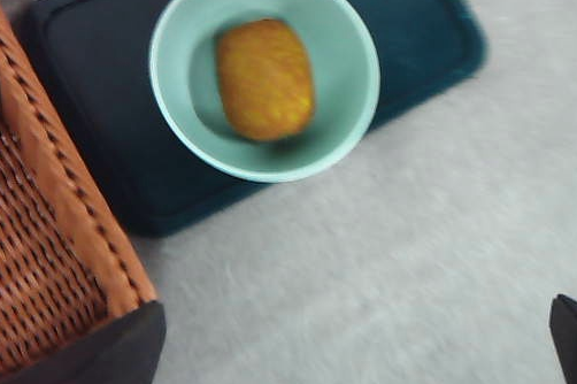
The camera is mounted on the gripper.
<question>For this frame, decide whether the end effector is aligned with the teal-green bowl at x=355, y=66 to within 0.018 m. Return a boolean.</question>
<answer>false</answer>
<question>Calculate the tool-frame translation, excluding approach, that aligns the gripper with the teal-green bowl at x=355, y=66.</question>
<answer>left by 0.004 m and up by 0.030 m</answer>
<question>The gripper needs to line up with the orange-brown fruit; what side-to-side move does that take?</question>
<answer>left by 0.055 m</answer>
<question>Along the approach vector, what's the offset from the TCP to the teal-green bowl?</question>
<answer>about 0.213 m</answer>
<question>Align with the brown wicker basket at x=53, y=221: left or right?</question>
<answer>left</answer>
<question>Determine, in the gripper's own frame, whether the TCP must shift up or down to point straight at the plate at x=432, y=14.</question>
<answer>up</answer>
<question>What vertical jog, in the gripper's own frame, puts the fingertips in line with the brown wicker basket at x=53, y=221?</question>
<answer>down by 0.052 m</answer>
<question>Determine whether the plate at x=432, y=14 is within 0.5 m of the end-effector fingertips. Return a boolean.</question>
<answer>true</answer>
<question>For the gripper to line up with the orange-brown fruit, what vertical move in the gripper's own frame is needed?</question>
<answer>up by 0.024 m</answer>
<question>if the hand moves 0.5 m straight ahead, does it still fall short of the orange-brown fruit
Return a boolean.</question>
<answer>false</answer>
